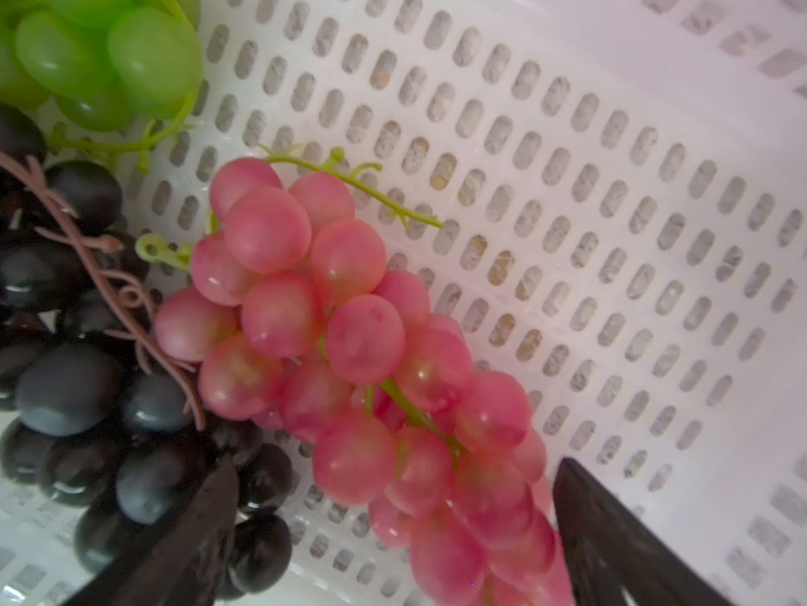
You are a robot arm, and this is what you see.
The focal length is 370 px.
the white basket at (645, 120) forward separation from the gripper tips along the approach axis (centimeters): 4.9
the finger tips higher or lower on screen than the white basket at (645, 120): lower
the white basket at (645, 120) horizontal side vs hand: right
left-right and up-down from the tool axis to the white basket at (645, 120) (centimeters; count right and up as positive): 7.2, 7.7
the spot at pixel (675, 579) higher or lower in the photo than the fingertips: lower
